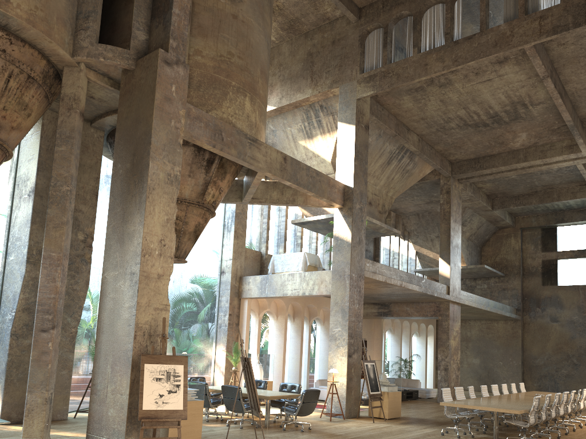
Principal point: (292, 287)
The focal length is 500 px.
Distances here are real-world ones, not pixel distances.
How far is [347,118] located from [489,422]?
368 inches

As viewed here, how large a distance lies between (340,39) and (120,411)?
40.3 feet

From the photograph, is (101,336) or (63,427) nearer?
(101,336)

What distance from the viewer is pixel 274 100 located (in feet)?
53.0

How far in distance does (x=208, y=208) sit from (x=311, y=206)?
336cm

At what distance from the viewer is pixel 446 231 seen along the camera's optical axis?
19645mm

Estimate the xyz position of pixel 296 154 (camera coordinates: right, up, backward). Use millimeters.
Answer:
(106, 4477, -16934)

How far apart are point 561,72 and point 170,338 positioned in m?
47.3

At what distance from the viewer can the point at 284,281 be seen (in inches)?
608

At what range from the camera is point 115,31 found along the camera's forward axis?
35.2 ft

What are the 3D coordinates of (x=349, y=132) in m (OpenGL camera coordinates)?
(1.58, 4.36, -14.12)

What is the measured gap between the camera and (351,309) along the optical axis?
1347 centimetres

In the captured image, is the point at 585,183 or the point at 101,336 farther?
the point at 585,183

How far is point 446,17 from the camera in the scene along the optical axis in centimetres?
1267

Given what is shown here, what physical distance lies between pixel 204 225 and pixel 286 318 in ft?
22.4

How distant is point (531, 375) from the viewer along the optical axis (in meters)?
25.8

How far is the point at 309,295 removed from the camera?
14810 mm

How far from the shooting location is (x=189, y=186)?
11131mm

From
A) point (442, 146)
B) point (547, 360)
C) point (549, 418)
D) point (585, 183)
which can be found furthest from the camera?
point (547, 360)

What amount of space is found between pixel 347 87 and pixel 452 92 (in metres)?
3.07

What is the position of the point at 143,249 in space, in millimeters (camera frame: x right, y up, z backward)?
(-2312, 589, -7799)

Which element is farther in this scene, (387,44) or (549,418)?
(387,44)

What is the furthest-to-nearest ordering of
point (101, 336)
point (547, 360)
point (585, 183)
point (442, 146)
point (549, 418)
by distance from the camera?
point (547, 360), point (585, 183), point (442, 146), point (549, 418), point (101, 336)
